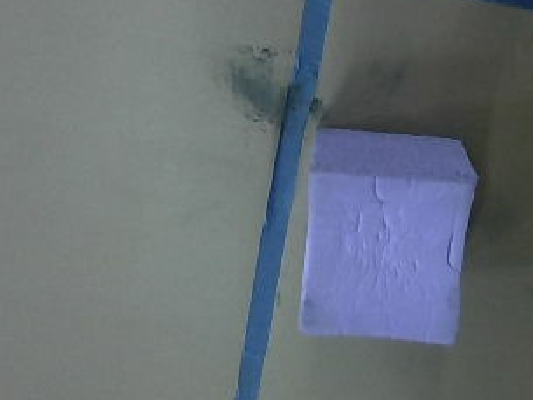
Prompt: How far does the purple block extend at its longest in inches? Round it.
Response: 3 inches

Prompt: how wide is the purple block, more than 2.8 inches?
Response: no

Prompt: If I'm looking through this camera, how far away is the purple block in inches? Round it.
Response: 11 inches

